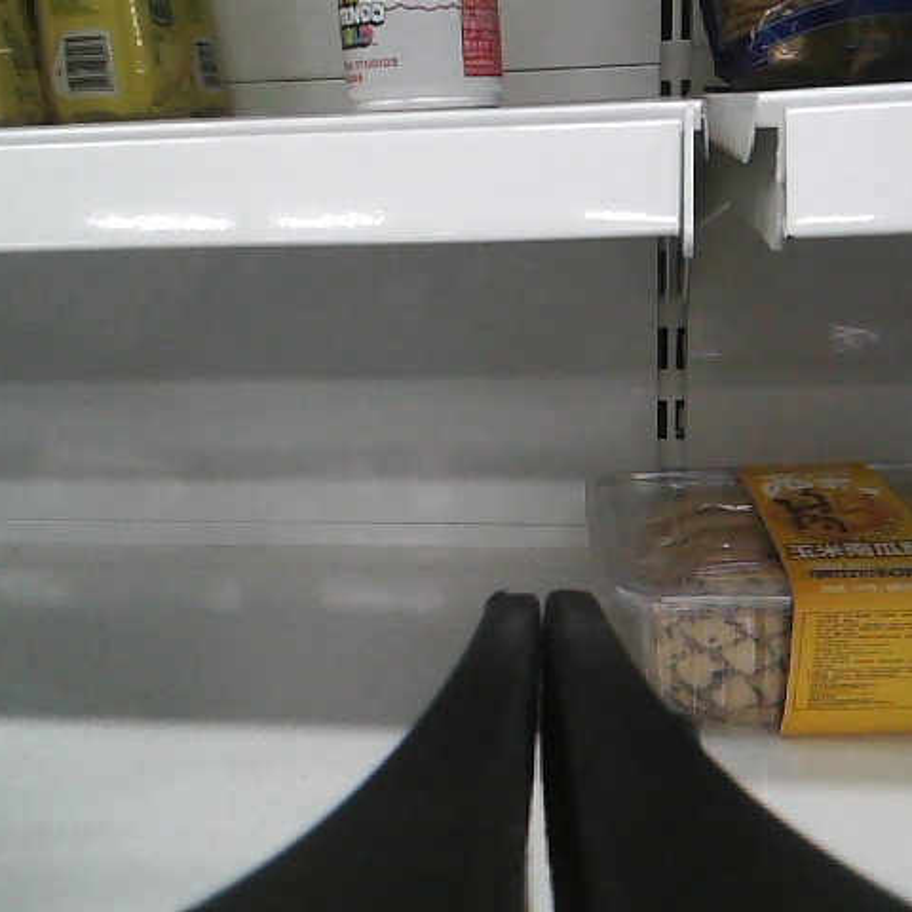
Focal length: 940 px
I need to know which of the red label at pixel [483, 33] and the yellow label at pixel [878, 593] is closer to the gripper fingertips.
It would be the red label.
